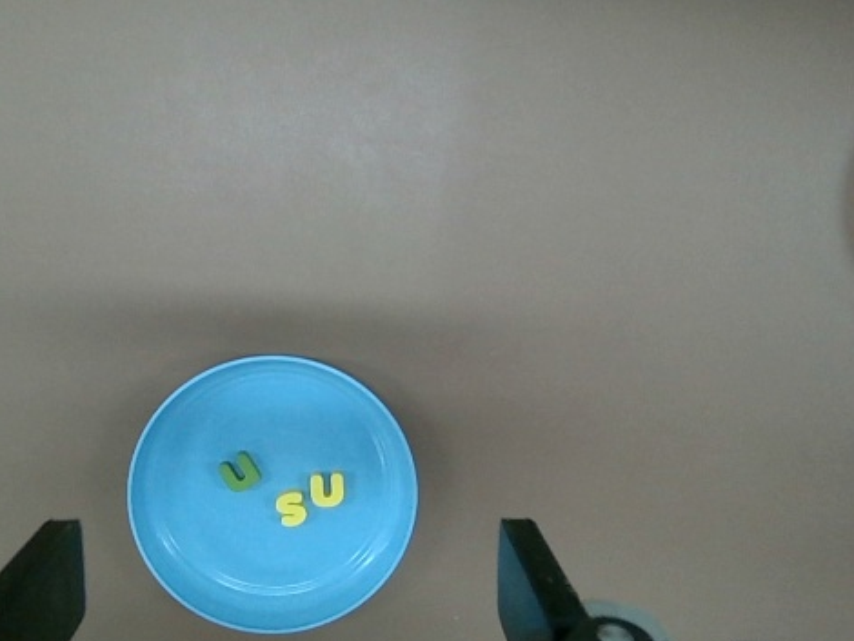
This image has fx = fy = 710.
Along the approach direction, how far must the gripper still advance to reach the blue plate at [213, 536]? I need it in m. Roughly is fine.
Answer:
0.33 metres
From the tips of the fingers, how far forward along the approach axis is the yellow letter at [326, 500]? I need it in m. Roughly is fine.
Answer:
0.33 metres
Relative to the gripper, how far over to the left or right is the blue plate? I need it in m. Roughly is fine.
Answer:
left 0.08 metres
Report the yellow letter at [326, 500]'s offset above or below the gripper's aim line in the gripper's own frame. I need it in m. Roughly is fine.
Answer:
down 0.13 metres
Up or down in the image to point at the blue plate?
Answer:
down
